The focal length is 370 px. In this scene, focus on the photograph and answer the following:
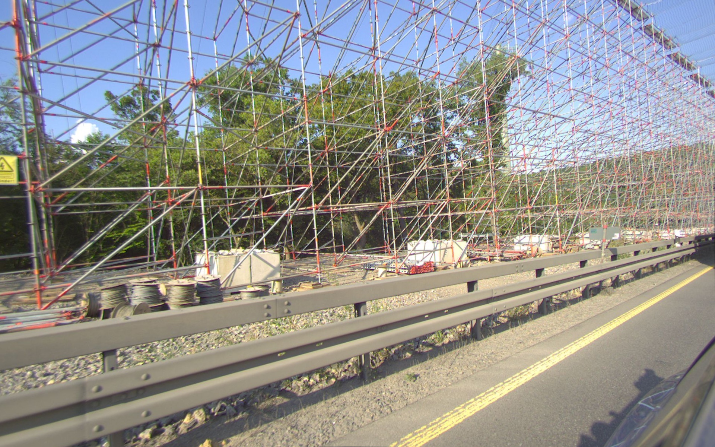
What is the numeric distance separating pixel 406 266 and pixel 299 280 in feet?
11.0

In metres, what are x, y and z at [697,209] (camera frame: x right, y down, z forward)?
(35.29, -0.92, 37.84)

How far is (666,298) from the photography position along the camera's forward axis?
22.7ft

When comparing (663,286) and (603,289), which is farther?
(663,286)

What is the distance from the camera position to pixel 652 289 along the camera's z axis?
7775 millimetres

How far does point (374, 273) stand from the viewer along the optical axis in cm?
1145

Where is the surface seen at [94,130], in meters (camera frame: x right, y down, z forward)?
(-20.88, -6.90, 29.87)

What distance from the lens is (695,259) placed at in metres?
13.9

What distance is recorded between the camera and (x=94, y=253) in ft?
117

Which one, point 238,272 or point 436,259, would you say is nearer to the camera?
point 238,272

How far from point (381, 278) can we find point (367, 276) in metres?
0.73

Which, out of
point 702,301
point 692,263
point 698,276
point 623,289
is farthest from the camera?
point 692,263

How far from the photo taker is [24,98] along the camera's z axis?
5772mm

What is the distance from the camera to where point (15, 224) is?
31678 millimetres

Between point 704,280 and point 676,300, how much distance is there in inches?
134

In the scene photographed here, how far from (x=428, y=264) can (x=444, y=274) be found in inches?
29.2

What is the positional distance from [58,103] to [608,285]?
1094cm

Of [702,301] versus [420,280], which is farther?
[420,280]

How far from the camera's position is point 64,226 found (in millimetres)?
29966

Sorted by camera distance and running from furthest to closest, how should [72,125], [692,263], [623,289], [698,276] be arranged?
[692,263]
[72,125]
[698,276]
[623,289]

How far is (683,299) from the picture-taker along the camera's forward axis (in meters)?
6.83

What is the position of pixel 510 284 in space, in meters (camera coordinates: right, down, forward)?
(3.75, 1.49, 8.78)

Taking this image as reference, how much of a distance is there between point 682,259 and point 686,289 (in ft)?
24.3
